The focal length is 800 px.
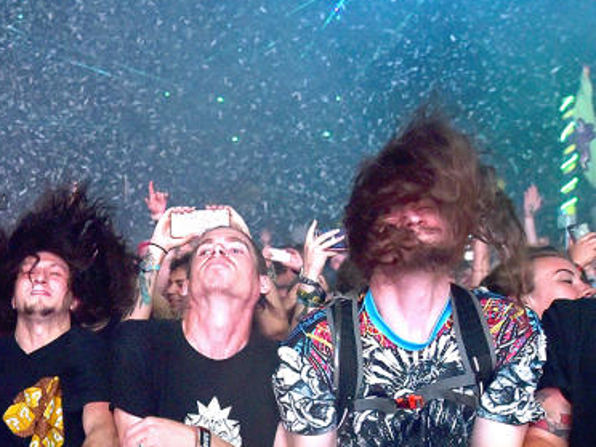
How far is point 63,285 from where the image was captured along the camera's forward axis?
7.68ft

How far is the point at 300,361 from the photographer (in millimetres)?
1850

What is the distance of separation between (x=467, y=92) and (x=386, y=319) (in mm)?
9210

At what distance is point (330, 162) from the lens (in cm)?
991

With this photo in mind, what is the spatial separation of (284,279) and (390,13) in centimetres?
472

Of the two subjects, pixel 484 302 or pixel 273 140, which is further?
pixel 273 140

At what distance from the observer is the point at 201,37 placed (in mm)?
9305

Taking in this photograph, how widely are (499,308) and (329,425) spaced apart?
1.65ft

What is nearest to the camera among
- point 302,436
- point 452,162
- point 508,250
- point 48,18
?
point 302,436

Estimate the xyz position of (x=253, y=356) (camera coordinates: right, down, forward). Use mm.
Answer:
(-125, 362, 2185)

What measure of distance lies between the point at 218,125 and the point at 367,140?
1.79 m

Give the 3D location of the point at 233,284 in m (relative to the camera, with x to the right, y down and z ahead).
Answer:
(-0.19, 0.17, 2.25)

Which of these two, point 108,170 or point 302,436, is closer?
point 302,436

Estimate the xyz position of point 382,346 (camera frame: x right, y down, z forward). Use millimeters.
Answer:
(181, 282, 1892)

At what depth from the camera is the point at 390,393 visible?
1.85 metres

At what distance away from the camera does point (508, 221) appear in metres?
3.19

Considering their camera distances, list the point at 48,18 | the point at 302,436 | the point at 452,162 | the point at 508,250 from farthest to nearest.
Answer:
1. the point at 48,18
2. the point at 508,250
3. the point at 452,162
4. the point at 302,436

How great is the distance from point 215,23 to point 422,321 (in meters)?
7.90

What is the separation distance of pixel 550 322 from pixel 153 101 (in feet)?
25.6

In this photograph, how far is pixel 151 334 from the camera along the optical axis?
2203 millimetres

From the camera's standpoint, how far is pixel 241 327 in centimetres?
223

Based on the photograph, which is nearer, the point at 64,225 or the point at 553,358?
the point at 553,358

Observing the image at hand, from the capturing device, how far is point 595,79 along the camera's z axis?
34.5 ft
